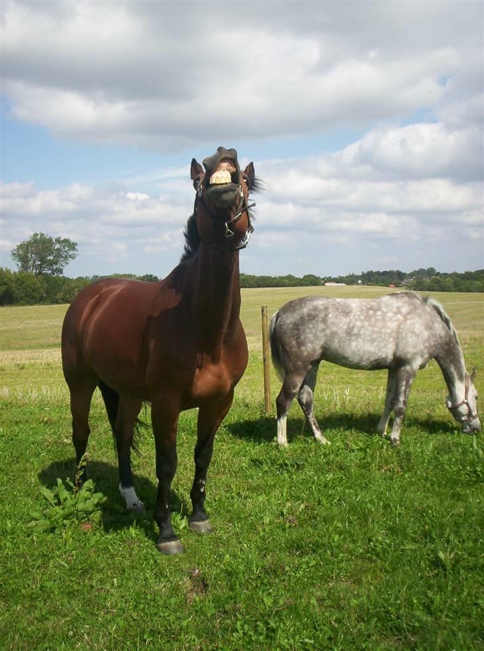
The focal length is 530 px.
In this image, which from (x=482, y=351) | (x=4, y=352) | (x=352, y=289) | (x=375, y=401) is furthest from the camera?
(x=352, y=289)

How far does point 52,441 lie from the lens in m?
7.15

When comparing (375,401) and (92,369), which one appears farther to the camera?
(375,401)

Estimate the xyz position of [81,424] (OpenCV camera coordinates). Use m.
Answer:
(-1.68, 1.03, 5.54)

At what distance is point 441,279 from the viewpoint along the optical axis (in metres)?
55.8

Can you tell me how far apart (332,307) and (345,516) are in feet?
11.4

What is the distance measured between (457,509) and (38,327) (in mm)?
37283

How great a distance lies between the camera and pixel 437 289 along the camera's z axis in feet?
172

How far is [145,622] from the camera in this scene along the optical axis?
327cm

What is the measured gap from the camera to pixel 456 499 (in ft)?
15.6

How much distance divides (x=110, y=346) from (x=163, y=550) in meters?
1.78

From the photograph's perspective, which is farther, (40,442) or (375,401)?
(375,401)

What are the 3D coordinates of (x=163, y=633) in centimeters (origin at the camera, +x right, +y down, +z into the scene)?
(-47, 184, 316)

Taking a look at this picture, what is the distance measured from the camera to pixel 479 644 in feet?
9.30

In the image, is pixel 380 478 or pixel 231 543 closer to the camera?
pixel 231 543

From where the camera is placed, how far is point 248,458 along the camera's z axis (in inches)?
250

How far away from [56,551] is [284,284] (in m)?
61.1

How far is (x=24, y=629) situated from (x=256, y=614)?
1413mm

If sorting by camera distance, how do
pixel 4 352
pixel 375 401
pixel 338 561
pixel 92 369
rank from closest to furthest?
pixel 338 561 → pixel 92 369 → pixel 375 401 → pixel 4 352

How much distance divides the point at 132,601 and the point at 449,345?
18.7 feet

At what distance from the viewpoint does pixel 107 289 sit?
5520 mm

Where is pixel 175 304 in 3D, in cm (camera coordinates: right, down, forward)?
(-53, -17, 422)

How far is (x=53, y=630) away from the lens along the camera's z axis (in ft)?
10.5
